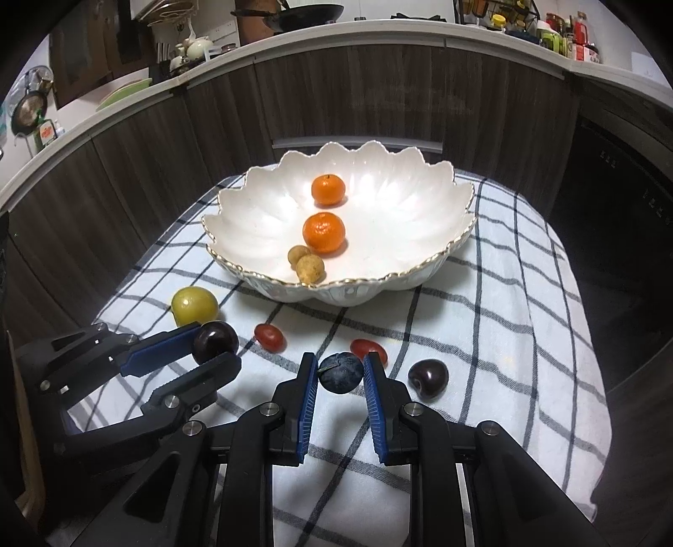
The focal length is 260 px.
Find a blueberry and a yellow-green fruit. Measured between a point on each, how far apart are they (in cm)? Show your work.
Blueberry: at (340, 373), depth ≈ 11.0 cm
Yellow-green fruit: at (195, 306), depth ≈ 19.8 cm
Gap across the image ≈ 12.7 cm
Depth gap = 19.8 - 11.0 = 8.8 cm
Straight-line distance = √(gap across the image² + depth gap²) = √(12.7² + 8.8²) = 15.5 cm
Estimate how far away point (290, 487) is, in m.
0.131
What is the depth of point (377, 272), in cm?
24.2
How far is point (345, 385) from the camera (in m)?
0.110
